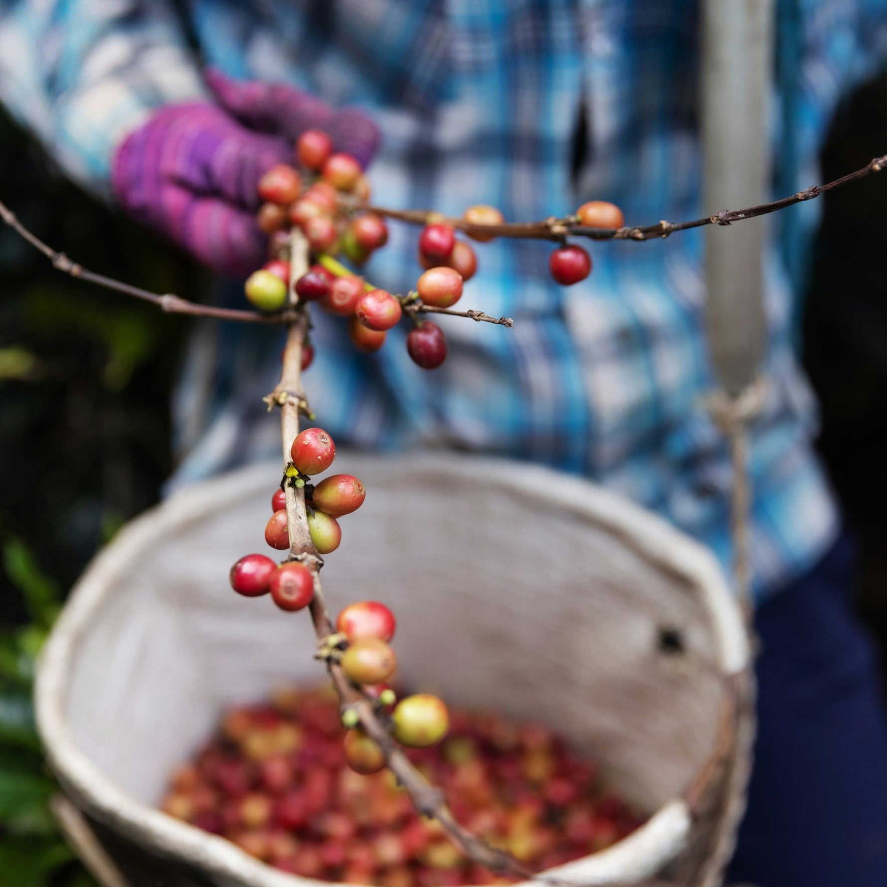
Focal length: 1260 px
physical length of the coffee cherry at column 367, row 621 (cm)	1.6
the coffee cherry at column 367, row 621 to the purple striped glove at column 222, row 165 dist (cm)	24.6
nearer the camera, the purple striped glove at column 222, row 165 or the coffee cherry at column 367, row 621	coffee cherry
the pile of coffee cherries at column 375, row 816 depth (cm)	62.1
